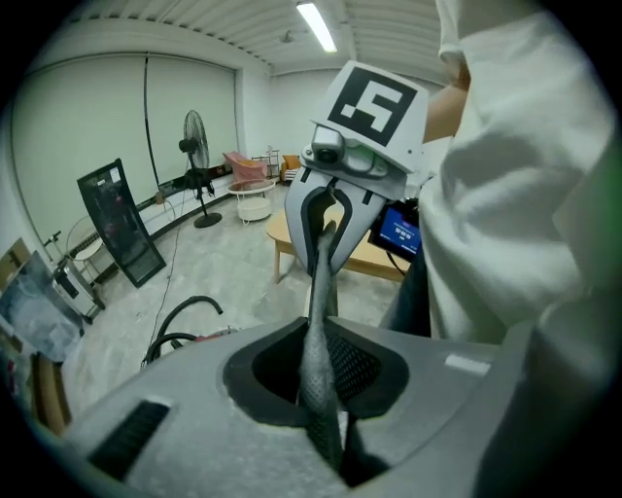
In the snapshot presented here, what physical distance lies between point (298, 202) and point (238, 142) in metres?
3.522

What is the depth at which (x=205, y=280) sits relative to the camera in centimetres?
104.6

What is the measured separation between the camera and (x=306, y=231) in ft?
0.517

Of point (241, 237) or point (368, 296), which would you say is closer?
point (368, 296)

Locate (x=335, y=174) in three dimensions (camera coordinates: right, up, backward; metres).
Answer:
(0.025, 0.069, -0.139)

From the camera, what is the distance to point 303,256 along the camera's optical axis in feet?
0.524

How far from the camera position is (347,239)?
0.483ft

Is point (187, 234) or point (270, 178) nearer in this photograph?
point (187, 234)

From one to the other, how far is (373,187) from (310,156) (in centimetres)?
7.0

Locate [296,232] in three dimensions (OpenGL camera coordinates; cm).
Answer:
(-1.5, 1.1, -15.9)

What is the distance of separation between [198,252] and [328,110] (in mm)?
1704

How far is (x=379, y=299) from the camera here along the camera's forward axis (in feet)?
3.323

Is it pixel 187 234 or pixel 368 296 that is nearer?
pixel 368 296

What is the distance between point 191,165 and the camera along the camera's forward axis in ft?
4.690

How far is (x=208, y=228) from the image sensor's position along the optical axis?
1691 mm

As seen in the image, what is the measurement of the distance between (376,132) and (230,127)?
349.4cm

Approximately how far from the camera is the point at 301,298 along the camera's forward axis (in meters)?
1.007

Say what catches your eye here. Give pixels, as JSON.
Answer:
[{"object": "grey dust bag", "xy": [318, 291]}]
